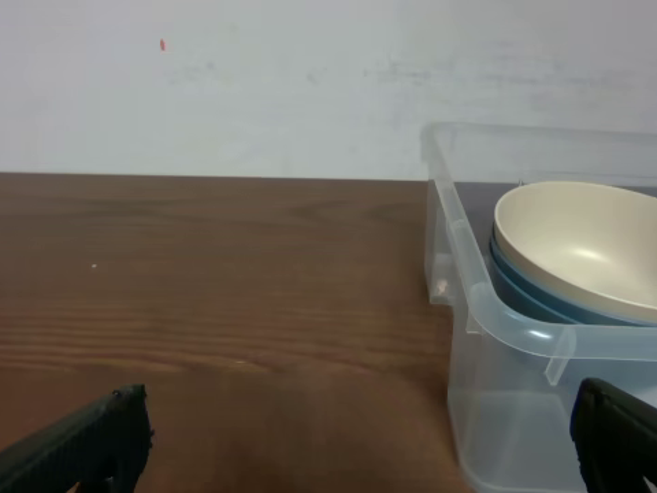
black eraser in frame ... N
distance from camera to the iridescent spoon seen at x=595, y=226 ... Can't see any iridescent spoon
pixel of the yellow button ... Not in the image
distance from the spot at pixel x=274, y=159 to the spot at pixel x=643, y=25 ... 48 cm
